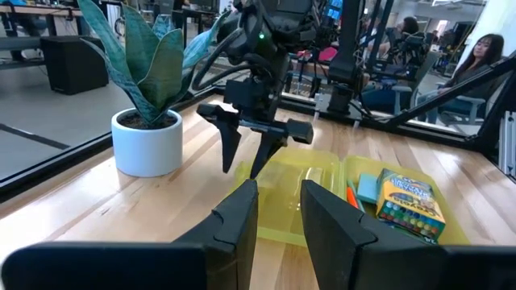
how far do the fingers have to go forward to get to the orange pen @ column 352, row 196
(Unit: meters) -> Around 0.24 m forward.
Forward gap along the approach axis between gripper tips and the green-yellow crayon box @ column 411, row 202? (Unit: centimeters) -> Around 18 cm to go.
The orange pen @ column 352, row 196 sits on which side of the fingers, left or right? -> Should be right.
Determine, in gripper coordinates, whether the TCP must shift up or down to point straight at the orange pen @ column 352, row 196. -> Move the gripper down.
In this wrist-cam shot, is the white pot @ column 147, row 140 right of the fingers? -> Nope.
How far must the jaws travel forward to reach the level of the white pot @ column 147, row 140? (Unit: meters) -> The white pot @ column 147, row 140: 0.23 m.
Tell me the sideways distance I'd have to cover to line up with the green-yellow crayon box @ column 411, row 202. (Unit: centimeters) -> Looks like 17 cm to the right.
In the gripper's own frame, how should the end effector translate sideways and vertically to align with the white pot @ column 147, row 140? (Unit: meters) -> It's 0.16 m to the left and 0.05 m down.
